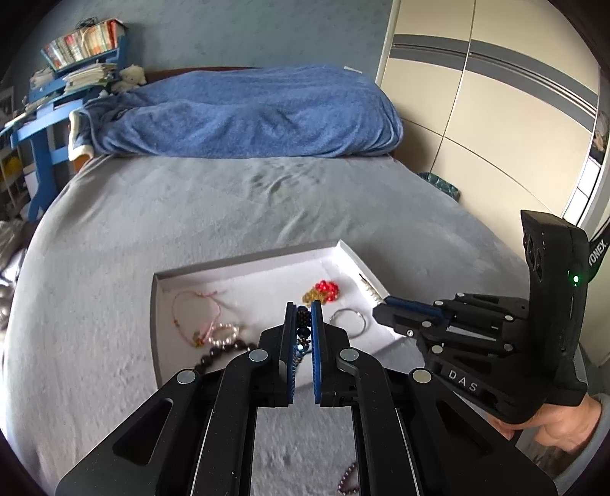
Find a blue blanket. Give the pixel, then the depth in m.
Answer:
[243, 111], 0.725 m

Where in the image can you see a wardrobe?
(496,126)

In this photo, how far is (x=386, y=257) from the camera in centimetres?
43.0

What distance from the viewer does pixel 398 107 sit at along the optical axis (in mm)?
1452

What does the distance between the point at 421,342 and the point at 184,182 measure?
0.608 metres

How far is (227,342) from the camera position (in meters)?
0.238

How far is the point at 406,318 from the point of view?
0.527 feet

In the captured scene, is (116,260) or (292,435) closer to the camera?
(292,435)

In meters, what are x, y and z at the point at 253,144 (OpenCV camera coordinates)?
(-0.187, -0.389, 0.767)

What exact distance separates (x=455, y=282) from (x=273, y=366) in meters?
0.453

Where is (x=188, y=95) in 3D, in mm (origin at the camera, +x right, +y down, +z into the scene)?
(-500, -672, 748)

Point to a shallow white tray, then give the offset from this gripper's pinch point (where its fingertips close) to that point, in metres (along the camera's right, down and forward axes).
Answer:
(156, 305), offset (-0.184, 0.031, 0.112)

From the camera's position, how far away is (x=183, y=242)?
1.220 feet

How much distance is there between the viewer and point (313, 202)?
1.783 feet

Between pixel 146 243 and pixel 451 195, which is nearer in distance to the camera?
pixel 146 243

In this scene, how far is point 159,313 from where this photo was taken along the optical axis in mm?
244

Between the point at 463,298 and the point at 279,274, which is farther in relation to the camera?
the point at 279,274

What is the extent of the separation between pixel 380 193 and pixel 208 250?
0.518m

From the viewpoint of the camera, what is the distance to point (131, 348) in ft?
0.692

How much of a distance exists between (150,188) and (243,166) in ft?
0.964

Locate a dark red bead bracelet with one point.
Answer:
(349, 481)
